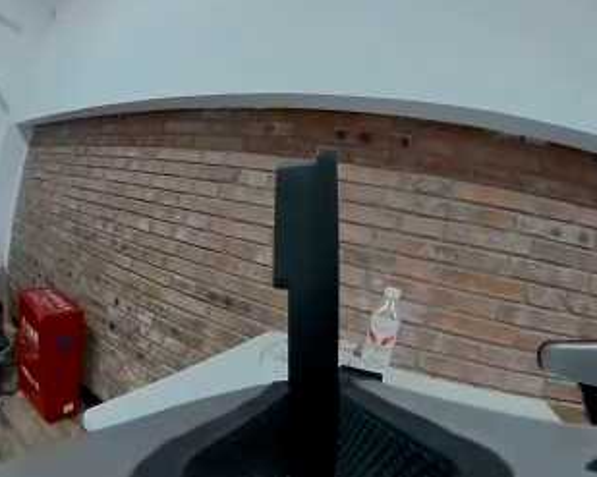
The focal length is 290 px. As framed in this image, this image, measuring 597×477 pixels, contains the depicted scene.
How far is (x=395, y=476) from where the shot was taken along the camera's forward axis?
6.3 centimetres

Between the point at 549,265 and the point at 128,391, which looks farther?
the point at 128,391

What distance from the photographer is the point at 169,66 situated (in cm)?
96.0

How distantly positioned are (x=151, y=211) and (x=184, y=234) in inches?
8.26

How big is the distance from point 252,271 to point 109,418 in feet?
2.02

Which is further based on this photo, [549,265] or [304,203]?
[549,265]

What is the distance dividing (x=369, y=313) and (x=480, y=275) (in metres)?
0.31

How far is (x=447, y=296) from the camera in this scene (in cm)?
70.7

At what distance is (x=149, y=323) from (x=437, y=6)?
1.43 metres

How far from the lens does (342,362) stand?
0.63 metres

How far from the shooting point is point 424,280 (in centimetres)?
73.3

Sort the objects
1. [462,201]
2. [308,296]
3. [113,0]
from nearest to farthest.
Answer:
[308,296], [462,201], [113,0]

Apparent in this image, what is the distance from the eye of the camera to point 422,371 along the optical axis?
0.71 metres

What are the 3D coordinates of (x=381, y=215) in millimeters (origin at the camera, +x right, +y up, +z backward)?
(231, 65, -791)

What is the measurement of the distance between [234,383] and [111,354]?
38.80 inches

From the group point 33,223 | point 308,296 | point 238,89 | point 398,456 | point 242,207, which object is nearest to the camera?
point 398,456

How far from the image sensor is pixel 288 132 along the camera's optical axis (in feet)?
3.00

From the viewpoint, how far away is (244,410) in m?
0.08

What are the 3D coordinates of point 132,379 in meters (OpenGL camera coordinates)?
(-0.708, -0.597, -1.078)

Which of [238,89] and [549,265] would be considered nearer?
[549,265]

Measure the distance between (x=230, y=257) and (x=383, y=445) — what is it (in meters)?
0.91

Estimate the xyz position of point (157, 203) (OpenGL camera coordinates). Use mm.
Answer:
(-557, 138, -1091)

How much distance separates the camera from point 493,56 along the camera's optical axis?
579 mm
